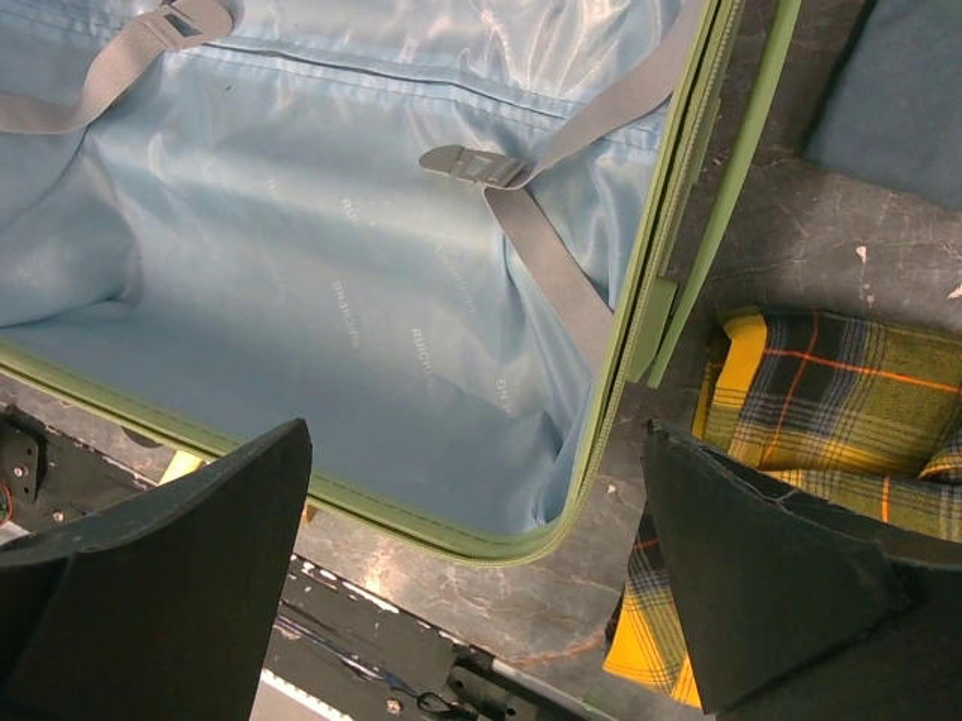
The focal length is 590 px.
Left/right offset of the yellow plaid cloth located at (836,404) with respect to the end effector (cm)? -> 17.6 centimeters to the right
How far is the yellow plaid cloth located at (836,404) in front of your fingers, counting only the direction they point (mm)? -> About 81 millimeters
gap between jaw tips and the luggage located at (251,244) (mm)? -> About 305 millimeters
